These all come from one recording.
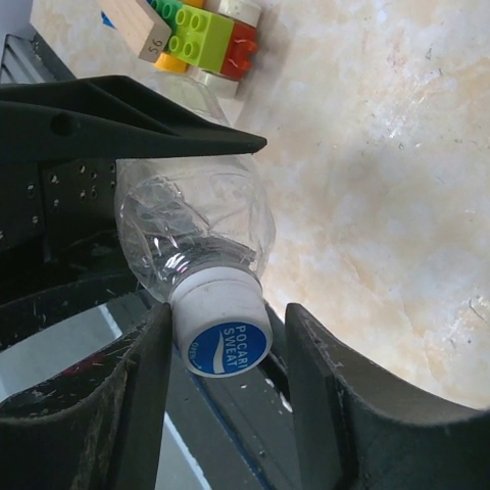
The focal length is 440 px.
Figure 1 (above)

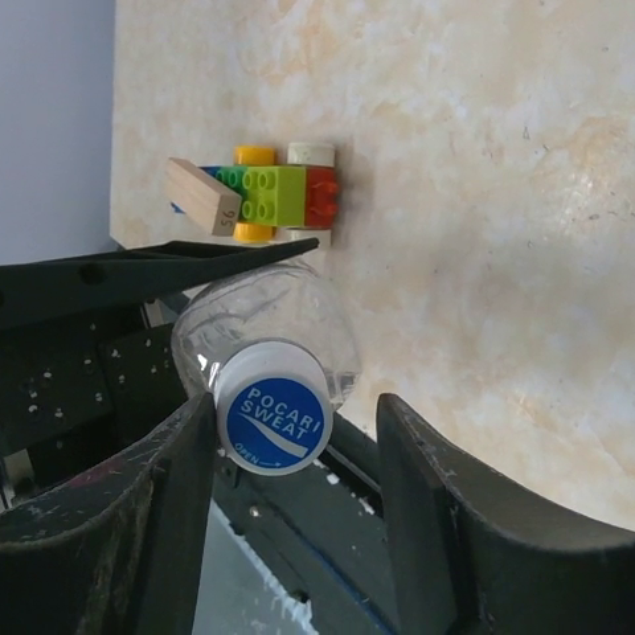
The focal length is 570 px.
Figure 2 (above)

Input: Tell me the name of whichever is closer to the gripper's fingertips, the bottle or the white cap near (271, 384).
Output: the white cap
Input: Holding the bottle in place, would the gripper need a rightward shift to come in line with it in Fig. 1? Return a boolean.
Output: false
